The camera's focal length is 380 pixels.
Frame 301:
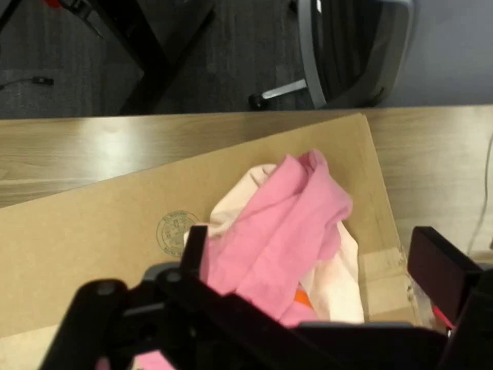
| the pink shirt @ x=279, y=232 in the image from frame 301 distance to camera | 0.334 m |
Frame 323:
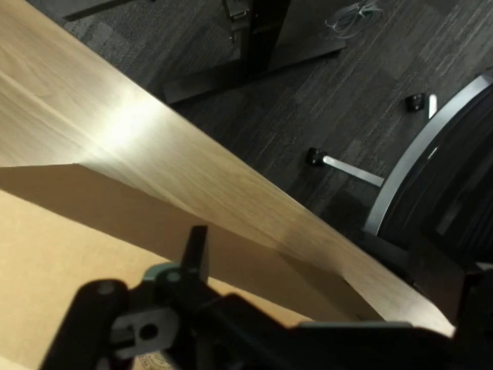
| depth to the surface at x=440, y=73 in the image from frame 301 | 0.875 m |
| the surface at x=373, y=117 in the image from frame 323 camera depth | 1.325 m |
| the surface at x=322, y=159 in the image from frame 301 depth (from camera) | 0.368 m |
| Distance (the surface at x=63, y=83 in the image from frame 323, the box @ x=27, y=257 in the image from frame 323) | 0.338 m |
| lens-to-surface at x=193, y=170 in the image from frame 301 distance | 0.410 m |
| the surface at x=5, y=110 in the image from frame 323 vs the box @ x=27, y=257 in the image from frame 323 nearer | The box @ x=27, y=257 in the image from frame 323 |
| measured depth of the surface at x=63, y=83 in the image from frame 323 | 0.569 m |
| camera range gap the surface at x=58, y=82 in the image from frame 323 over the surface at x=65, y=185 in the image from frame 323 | 0.143 m |
